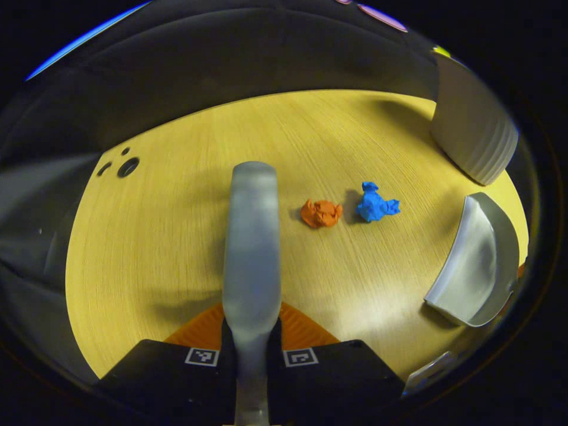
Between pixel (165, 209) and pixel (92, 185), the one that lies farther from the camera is pixel (92, 185).
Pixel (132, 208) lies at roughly 7.4in from the camera.
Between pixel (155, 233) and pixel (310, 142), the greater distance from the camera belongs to pixel (310, 142).
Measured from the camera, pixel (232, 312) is 3.6in away.
